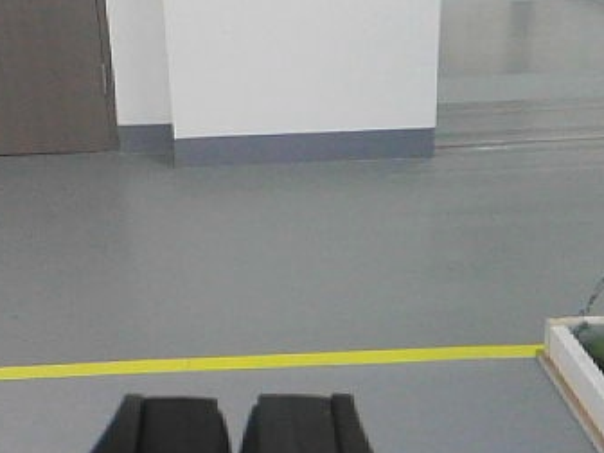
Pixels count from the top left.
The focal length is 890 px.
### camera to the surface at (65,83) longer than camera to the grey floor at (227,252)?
Yes.

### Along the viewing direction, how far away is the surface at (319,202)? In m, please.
The surface at (319,202) sits about 2.848 m away.

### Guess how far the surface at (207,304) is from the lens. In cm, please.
That's 219.6 cm.

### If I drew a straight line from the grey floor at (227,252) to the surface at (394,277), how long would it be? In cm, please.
Somewhere around 48.3 cm.

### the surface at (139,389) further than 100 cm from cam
Yes.

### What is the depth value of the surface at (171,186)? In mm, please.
3041 mm from the camera.

